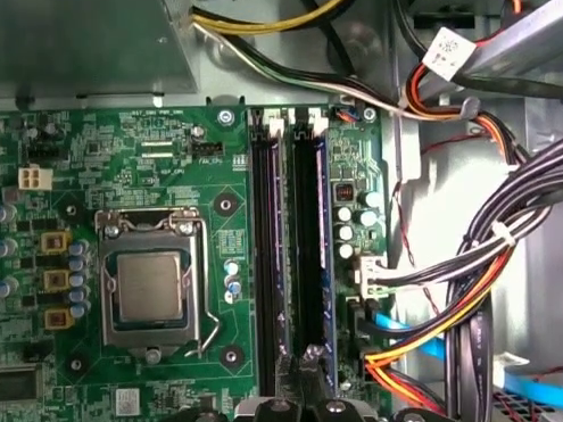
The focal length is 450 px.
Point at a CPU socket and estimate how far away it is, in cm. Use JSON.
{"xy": [152, 249], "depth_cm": 21.7}
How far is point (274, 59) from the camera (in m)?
0.238
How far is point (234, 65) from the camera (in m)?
0.236
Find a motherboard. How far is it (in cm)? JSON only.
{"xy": [119, 269], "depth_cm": 21.5}
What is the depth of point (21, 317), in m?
0.217
